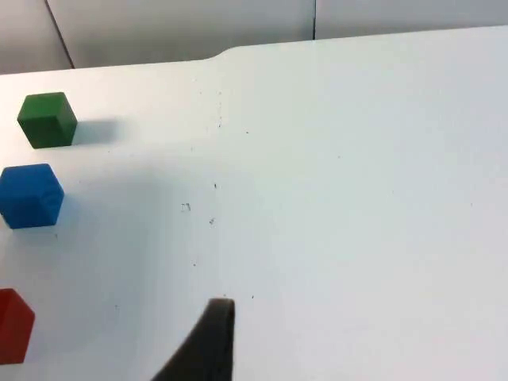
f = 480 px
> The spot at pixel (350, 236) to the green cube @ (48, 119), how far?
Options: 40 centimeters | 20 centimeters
40 centimeters
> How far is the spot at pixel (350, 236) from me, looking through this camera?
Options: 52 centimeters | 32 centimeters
52 centimeters
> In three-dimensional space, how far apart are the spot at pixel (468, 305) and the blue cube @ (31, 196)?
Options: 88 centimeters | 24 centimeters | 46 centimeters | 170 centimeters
46 centimeters
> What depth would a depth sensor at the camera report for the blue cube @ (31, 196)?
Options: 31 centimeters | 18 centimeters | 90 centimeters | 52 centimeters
52 centimeters
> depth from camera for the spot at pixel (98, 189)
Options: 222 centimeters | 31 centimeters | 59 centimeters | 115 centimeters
59 centimeters
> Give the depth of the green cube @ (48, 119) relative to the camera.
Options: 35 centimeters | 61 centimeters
61 centimeters
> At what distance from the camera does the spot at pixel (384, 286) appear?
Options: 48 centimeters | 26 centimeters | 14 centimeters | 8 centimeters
48 centimeters
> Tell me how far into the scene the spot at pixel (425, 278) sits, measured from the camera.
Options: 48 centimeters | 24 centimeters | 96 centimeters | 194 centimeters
48 centimeters
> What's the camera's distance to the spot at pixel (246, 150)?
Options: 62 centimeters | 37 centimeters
62 centimeters
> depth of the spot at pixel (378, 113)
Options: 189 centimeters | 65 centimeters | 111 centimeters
65 centimeters
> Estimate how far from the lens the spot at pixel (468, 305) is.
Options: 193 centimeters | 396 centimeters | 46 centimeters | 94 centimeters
46 centimeters
